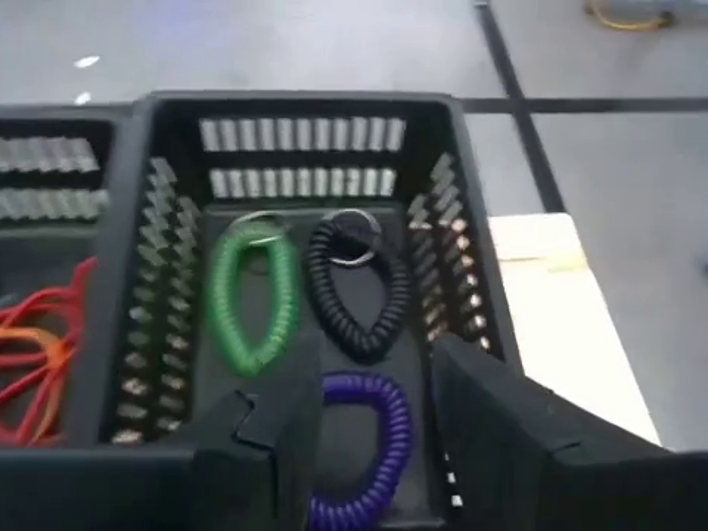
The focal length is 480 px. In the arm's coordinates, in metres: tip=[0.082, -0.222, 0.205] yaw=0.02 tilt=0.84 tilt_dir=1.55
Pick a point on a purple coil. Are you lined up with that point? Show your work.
Purple coil: at (350, 388)
Spot straight below the gripper: (362, 405)
Offset right in the image ≈ -0.004 m
Offset up in the image ≈ 0.005 m
Image right, in the arm's axes = (cos(yaw), sin(yaw)) = (cos(0.02), sin(0.02)) = (1.000, 0.020)
Image up, in the arm's axes = (-sin(yaw), cos(yaw)) = (-0.020, 1.000)
Move = offset right × image right + offset up × image up = -0.004 × (1.000, 0.020) + 0.005 × (-0.020, 1.000) = (-0.004, 0.005) m
Goal = tip + move = (0.082, -0.222) + (-0.004, 0.005) = (0.078, -0.217) m
Length of the move = √((-0.004)² + 0.005²) = 0.006 m
Lined up (within 0.02 m)? 0.006 < 0.02, so yes
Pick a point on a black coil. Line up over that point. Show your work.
Black coil: at (339, 238)
Spot straight below the gripper: (362, 405)
Offset right in the image ≈ -0.008 m
Offset up in the image ≈ 0.065 m
Image right, in the arm's axes = (cos(yaw), sin(yaw)) = (cos(0.02), sin(0.02)) = (1.000, 0.020)
Image up, in the arm's axes = (-sin(yaw), cos(yaw)) = (-0.020, 1.000)
Move = offset right × image right + offset up × image up = -0.008 × (1.000, 0.020) + 0.065 × (-0.020, 1.000) = (-0.009, 0.065) m
Goal = tip + move = (0.082, -0.222) + (-0.009, 0.065) = (0.073, -0.157) m
Length of the move = √((-0.009)² + 0.065²) = 0.066 m
Lined up before the move (within 0.02 m)? 0.066 ≥ 0.02, so no
